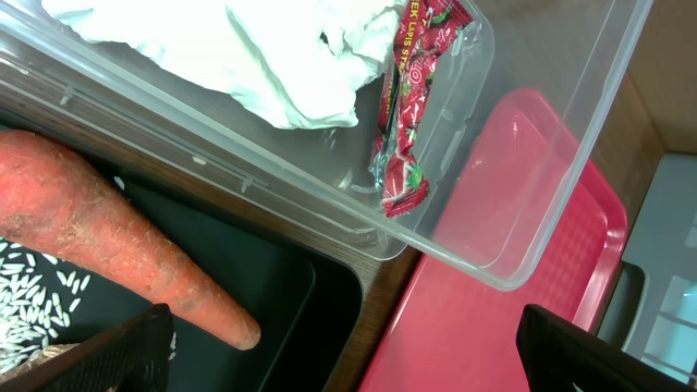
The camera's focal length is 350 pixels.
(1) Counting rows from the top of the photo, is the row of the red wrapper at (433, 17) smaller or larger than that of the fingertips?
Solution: Smaller
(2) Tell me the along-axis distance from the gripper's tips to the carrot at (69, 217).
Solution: 38 millimeters
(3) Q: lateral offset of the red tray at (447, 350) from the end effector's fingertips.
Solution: Right: 84 millimeters
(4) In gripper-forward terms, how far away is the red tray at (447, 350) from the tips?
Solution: 141 millimeters
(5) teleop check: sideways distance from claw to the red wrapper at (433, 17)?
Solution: Right: 46 millimeters
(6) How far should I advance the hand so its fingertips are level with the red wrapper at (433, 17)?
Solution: 142 millimeters
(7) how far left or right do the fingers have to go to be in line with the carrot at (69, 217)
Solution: Left: 99 millimeters
